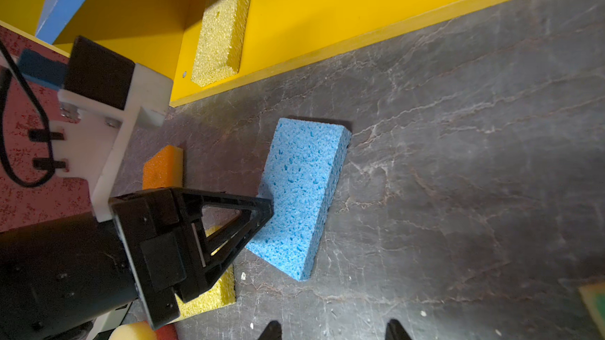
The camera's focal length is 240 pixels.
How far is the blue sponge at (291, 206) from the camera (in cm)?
19.2
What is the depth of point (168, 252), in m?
0.126
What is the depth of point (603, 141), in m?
0.119
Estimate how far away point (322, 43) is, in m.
0.215
